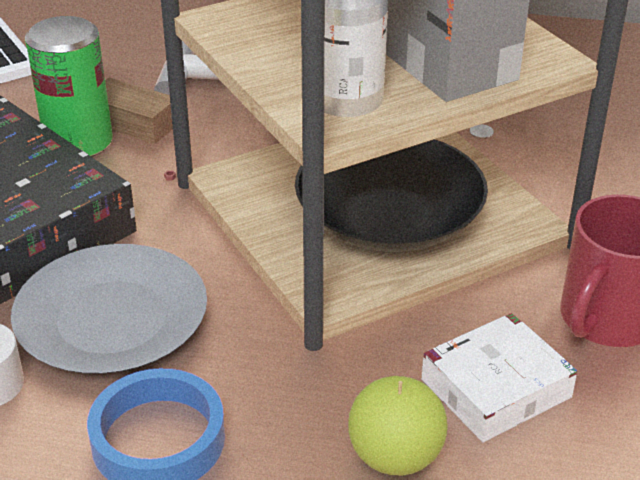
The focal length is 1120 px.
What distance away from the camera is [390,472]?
74.4cm

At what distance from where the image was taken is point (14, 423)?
80.2 centimetres

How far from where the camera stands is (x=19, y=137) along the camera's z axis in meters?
1.001

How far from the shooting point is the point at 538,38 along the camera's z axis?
897 mm

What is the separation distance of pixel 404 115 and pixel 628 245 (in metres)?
0.229

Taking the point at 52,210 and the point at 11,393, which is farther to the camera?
the point at 52,210

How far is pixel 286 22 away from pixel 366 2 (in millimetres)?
176

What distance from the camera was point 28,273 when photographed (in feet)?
2.984

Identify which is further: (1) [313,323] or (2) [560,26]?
(2) [560,26]

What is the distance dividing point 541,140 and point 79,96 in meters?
0.445

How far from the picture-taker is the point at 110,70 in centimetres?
120.2

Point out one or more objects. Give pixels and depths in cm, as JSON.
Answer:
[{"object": "can", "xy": [70, 81], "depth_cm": 101.1}]

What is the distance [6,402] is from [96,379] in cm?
6.7

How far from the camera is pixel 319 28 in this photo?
69.2cm

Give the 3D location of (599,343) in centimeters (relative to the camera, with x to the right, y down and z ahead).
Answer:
(21.7, 8.0, 86.8)

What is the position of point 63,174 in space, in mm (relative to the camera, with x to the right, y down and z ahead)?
(-220, -56, 956)

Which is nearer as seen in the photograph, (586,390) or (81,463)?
(81,463)

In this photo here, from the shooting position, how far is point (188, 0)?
4.375 feet
